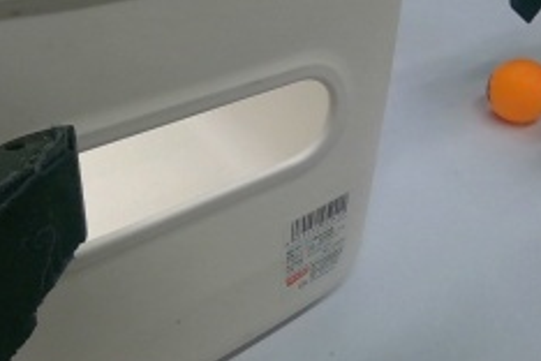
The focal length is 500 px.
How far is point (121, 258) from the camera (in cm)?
13.2
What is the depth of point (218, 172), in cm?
28.4
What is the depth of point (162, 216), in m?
0.13
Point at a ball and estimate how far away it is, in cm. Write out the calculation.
Position in the image: (521, 91)
Edge pixels: (521, 59), (521, 126)
Size in the image = 126 - 59 = 67 px
Physical size ≈ 4.3 cm
Depth = focal length · physical size / size in the image = 500 · 4.3 / 67 = 32.1 cm
